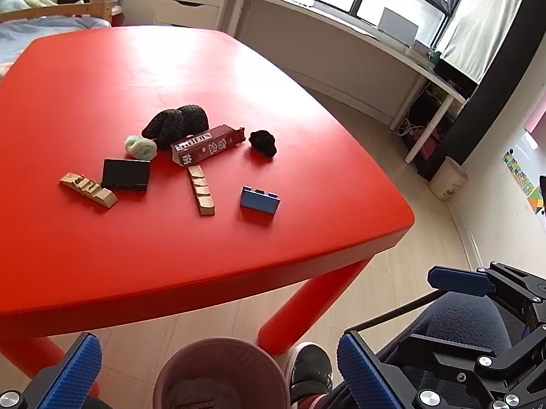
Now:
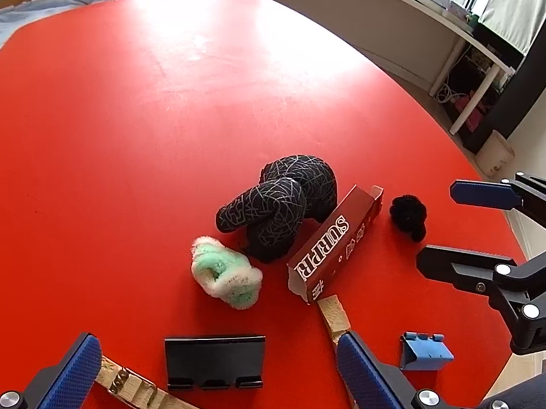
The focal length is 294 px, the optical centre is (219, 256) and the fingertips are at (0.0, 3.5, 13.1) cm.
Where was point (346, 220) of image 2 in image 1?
[211, 134]
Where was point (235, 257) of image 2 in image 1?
[145, 139]
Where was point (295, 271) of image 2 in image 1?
[174, 149]
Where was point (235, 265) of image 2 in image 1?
[143, 139]
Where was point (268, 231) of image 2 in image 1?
[162, 130]
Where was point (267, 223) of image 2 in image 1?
[162, 126]
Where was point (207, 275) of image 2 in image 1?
[129, 144]
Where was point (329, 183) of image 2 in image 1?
[200, 115]
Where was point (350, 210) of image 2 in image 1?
[216, 132]
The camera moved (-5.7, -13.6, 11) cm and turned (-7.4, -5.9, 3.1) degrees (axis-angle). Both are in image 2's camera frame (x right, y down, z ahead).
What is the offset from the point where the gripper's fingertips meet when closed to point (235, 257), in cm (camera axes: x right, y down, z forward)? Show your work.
Match in image 1: (145, 139)
Lens distortion: too large to triangulate
Estimated depth ~ 13.0 cm
Right of the camera = (x - centre x) * depth / focal length = (235 - 219) * 13.0 / 294 = 0.7 cm
Down from the camera = (y - centre y) * depth / focal length = (257 - 256) * 13.0 / 294 = 0.0 cm
From the fingertips = (right, down, depth) - fingertips = (0.7, 0.0, 13.0) - (0.0, 3.5, 13.1) = (0.7, -3.5, -0.1) cm
If I closed now, would that point be between the fingertips? no
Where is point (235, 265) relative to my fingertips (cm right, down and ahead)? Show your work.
Match in image 1: (143, 139)
Lens distortion: too large to triangulate
Estimated depth ~ 12.5 cm
Right of the camera = (x - centre x) * depth / focal length = (235 - 219) * 12.5 / 294 = 0.7 cm
Down from the camera = (y - centre y) * depth / focal length = (265 - 256) * 12.5 / 294 = 0.4 cm
From the fingertips = (right, down, depth) - fingertips = (0.7, 0.4, 12.5) - (0.0, 3.5, 13.1) = (0.7, -3.1, -0.6) cm
If I closed now, would that point be between the fingertips? no
